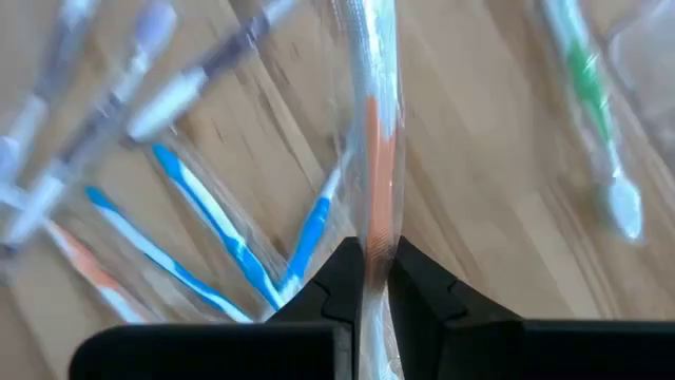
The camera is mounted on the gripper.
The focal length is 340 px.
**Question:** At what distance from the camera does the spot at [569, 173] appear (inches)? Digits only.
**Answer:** 7.7

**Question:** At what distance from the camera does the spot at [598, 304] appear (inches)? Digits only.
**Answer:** 7.7

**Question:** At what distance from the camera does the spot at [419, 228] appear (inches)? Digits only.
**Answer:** 8.0

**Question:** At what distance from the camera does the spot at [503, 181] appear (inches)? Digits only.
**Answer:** 7.8

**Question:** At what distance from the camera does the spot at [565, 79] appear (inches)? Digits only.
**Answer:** 7.6

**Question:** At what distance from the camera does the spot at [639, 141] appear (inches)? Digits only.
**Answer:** 7.6

